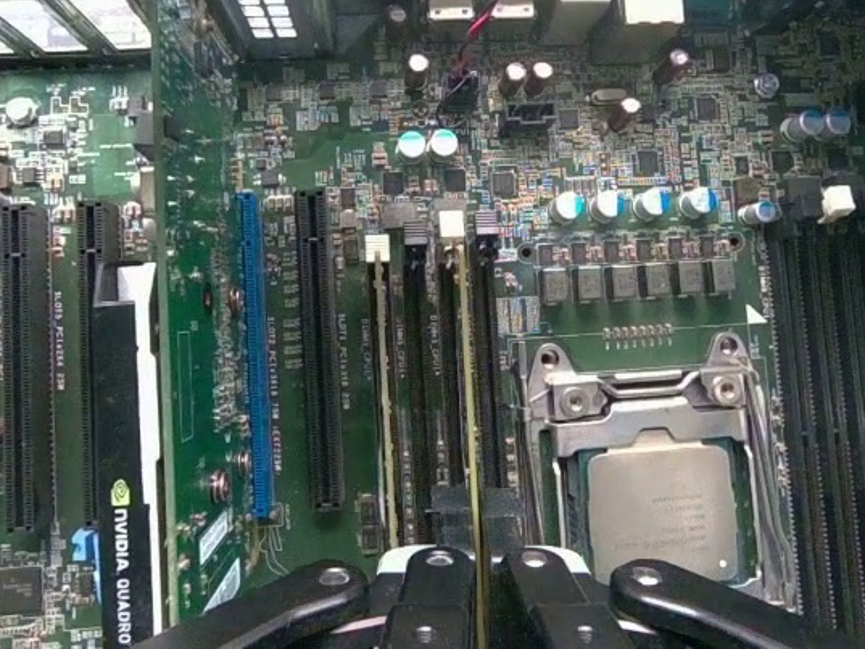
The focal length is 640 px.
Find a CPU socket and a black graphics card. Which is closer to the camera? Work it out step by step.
CPU socket: pixel (662, 498), depth ≈ 18.4 cm
Black graphics card: pixel (123, 522), depth ≈ 11.4 cm
Depths: 11.4 < 18.4
Answer: black graphics card
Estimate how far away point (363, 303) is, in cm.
18.8
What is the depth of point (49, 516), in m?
0.18
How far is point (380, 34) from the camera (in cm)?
19.6
